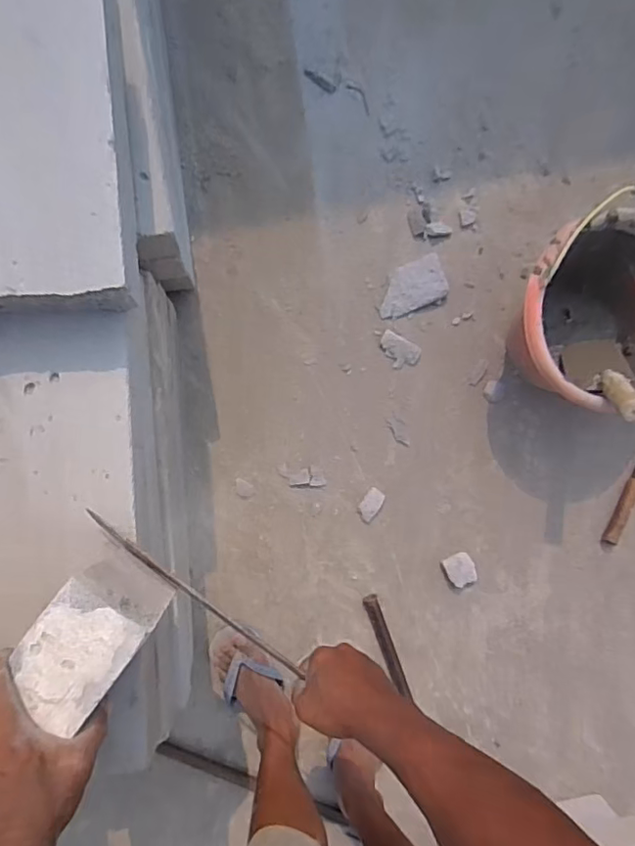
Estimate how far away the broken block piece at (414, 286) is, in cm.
98.9
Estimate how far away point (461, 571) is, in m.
1.00
